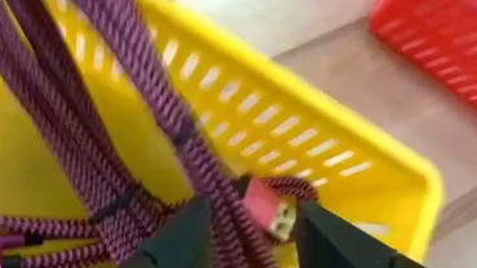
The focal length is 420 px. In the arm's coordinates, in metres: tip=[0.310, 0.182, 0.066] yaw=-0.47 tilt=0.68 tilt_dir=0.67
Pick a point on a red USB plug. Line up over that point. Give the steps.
Red USB plug: at (267, 208)
Spot straight below the gripper: (235, 222)
Gap right in the image ≈ 0.012 m
Gap up in the image ≈ 0.005 m
Image right, in the arm's axes = (cos(yaw), sin(yaw)) = (cos(-0.47), sin(-0.47)) = (0.892, -0.453)
Image up, in the arm's axes = (-sin(yaw), cos(yaw)) = (0.453, 0.892)
Move = gap right × image right + gap up × image up = 0.012 × (0.892, -0.453) + 0.005 × (0.453, 0.892) = (0.013, -0.001) m
Goal = tip + move = (0.310, 0.182) + (0.013, -0.001) = (0.323, 0.181) m
Distance to move = √(0.013² + (-0.001)²) = 0.013 m
Lined up before the move (within 0.02 m)? 0.013 < 0.02, so yes
